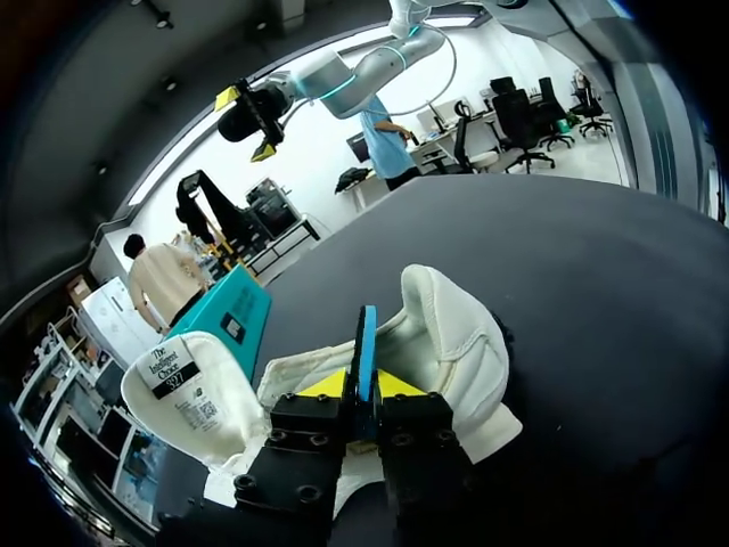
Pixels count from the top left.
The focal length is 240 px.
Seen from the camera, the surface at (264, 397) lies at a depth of 12.3 cm.
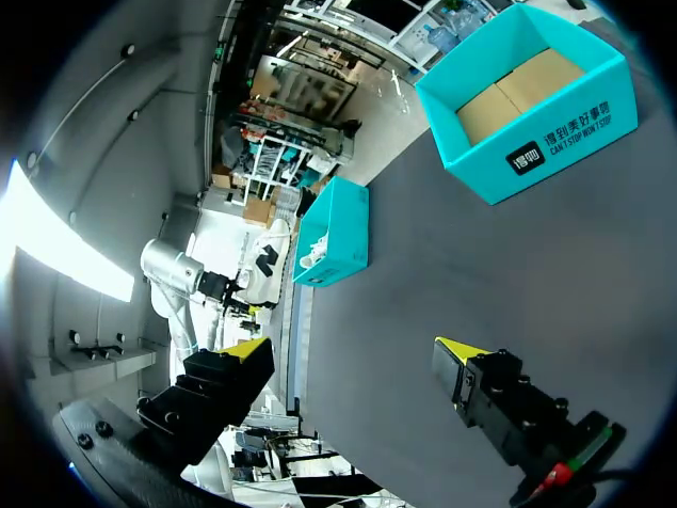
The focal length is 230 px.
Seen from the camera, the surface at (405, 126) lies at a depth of 212.7 cm.
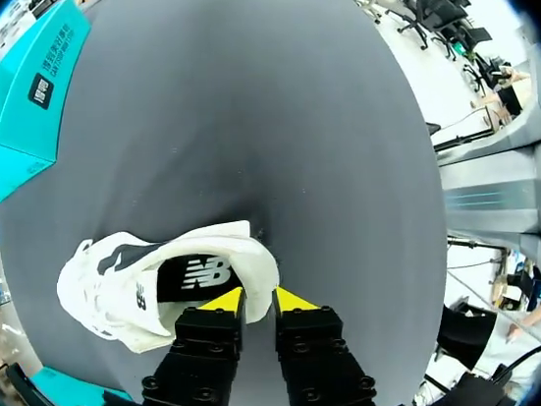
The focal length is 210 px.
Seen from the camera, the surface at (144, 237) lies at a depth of 21.3 cm.
